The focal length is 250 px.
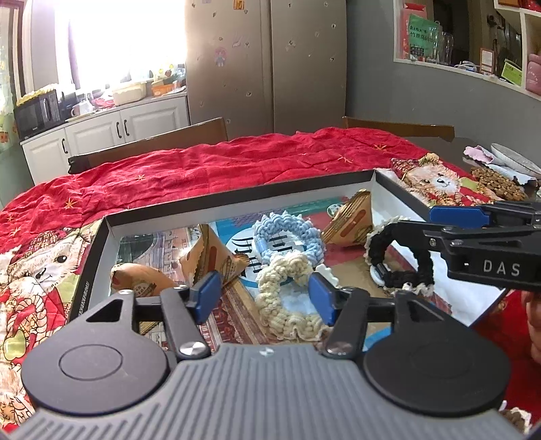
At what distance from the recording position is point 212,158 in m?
0.430

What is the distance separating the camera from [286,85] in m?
1.240

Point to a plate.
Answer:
[515, 160]

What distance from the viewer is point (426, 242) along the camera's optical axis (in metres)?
0.159

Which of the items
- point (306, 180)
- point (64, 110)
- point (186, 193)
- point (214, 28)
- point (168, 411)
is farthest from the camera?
point (64, 110)

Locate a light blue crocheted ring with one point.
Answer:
[287, 234]

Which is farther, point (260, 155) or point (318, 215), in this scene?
point (260, 155)

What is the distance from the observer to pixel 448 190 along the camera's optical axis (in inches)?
12.83

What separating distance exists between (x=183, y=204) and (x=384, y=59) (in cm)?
134.4

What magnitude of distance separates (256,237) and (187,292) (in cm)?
11.8

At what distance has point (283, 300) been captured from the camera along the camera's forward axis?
18.2 cm

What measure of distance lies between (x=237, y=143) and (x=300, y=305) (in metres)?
0.384

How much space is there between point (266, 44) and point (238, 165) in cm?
106.6

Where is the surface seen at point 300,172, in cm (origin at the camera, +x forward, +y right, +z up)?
(37.5, 4.8, 6.4)

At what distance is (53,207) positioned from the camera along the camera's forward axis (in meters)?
0.312

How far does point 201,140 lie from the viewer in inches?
25.53

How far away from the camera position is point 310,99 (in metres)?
1.314

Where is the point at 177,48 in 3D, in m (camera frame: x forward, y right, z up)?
(1.555, -0.703, 1.299)

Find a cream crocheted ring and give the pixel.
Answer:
(287, 305)

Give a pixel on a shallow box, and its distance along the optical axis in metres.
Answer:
(237,200), 0.262 metres

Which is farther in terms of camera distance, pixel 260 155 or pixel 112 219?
pixel 260 155
